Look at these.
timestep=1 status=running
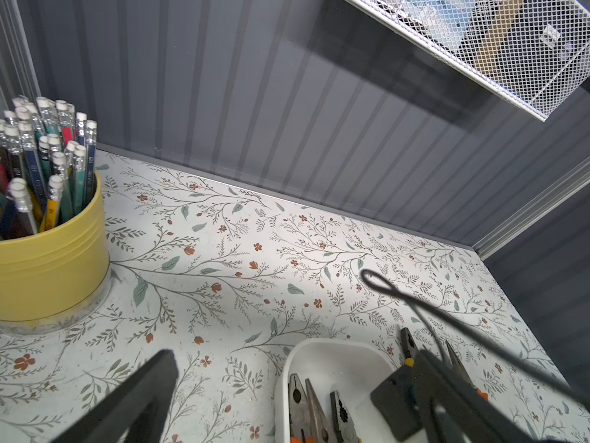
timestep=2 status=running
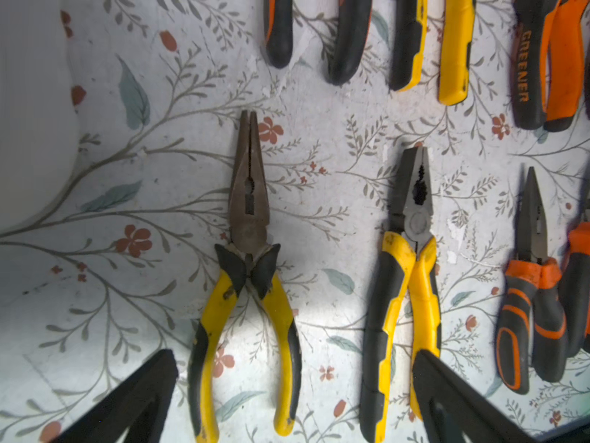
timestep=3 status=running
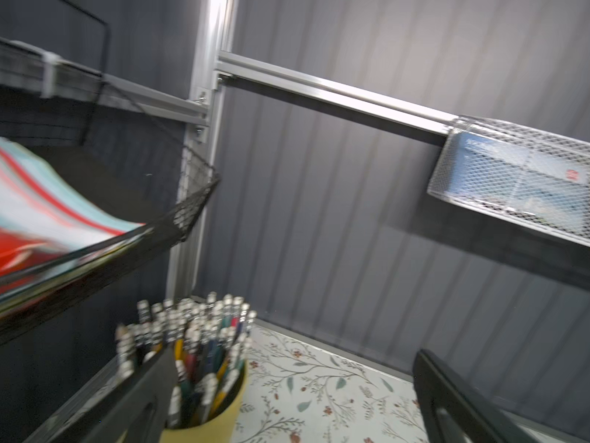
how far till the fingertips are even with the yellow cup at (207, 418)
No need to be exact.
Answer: approximately 54 millimeters
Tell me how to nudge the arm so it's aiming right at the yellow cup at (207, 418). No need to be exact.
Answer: left by 72 millimeters, down by 145 millimeters
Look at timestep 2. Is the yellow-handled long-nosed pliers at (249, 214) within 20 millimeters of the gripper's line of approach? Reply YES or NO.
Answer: NO
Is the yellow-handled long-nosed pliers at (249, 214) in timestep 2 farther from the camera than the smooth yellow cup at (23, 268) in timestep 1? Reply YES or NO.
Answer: NO
